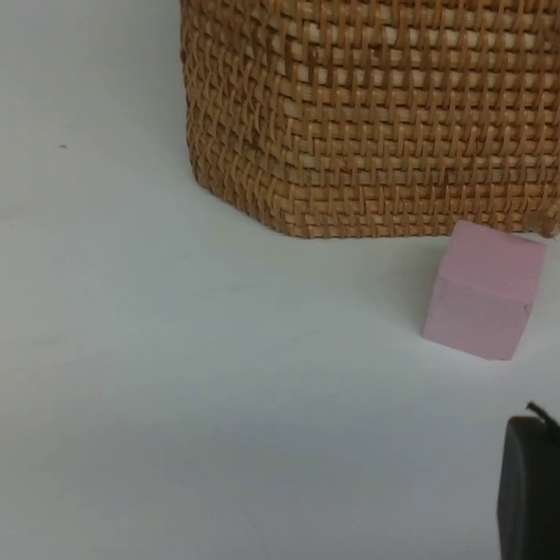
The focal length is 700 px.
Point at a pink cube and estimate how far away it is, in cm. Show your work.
Location: (491, 263)
Edge pixels: (466, 351), (501, 232)
Span in the image = sqrt((501 - 466)^2 + (351 - 232)^2) = 124 px
Real span: about 4.6 cm
Depth = focal length * real span / span in the image = 700 * 4.6 / 124 = 26.0 cm
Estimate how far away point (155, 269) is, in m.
0.282
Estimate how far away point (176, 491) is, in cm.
21.7
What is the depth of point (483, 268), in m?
0.250
